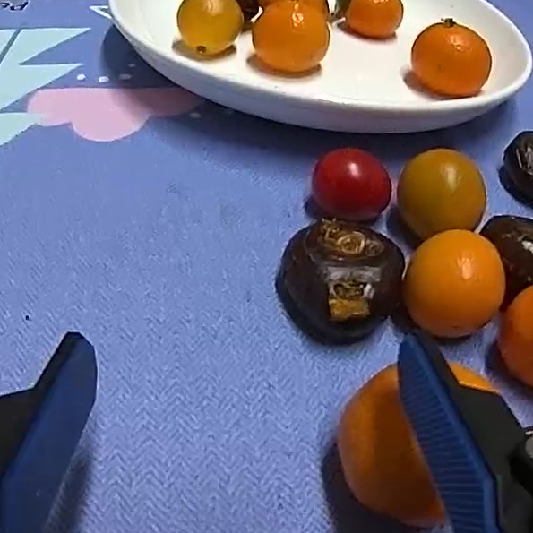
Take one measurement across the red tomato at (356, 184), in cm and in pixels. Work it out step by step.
Actual span ≈ 3.2 cm
Edges: (311, 178), (392, 190)
Span in pixels = √((392 − 311)² + (190 − 178)²) = 82 px
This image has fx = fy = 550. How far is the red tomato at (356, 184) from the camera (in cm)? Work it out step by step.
Depth = focal length × actual span / span in pixels = 550 × 3.2 / 82 = 21.5 cm
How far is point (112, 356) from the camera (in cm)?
16.7
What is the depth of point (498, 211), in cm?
23.3
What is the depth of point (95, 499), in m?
0.131
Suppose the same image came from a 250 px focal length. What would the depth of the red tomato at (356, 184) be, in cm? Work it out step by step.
Depth = focal length × actual span / span in pixels = 250 × 3.2 / 82 = 9.8 cm
